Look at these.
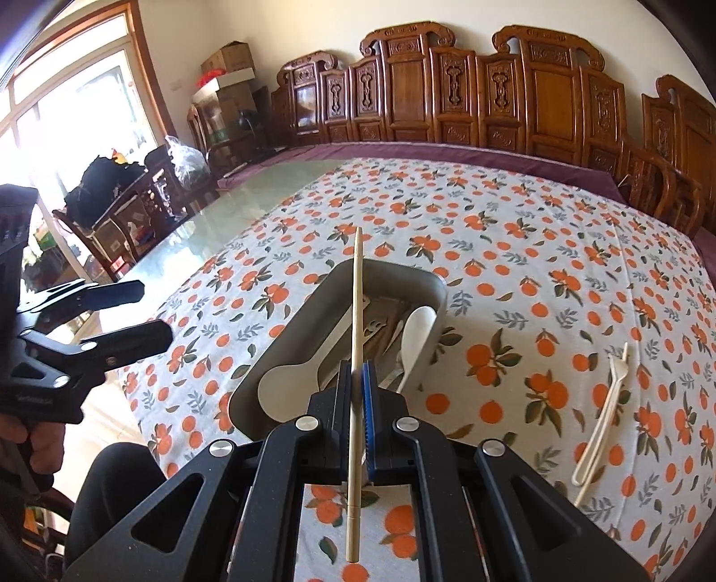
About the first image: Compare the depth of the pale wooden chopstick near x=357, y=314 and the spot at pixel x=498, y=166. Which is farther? the spot at pixel x=498, y=166
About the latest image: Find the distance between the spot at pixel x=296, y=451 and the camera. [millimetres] 67 mm
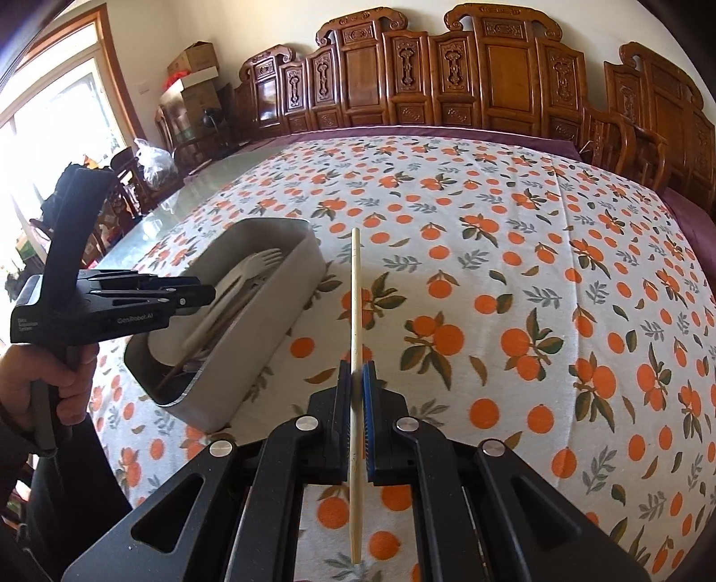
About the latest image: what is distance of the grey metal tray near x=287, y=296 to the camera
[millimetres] 225 mm
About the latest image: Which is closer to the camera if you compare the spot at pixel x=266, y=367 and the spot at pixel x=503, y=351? the spot at pixel x=503, y=351
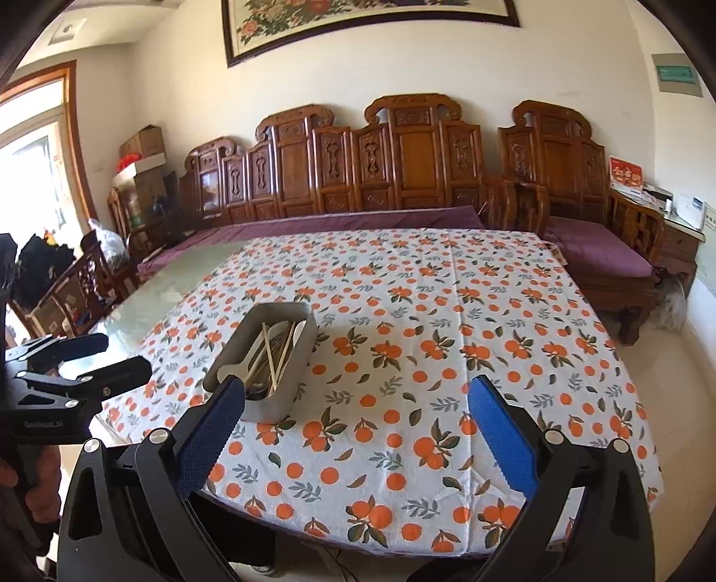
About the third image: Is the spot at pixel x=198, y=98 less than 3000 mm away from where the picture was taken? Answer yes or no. yes
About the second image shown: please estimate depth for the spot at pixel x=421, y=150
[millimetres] 487 mm
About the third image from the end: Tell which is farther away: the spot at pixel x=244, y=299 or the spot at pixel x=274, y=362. the spot at pixel x=244, y=299
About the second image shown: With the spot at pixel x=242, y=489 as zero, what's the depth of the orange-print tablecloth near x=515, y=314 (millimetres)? 139 mm
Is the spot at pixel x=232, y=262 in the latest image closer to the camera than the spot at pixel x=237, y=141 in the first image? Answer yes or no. yes
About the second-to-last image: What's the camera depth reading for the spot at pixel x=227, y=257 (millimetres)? 292 mm
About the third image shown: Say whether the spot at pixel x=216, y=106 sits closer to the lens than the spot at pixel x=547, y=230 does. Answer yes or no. no
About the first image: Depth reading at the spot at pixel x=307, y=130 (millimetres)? 1525 mm
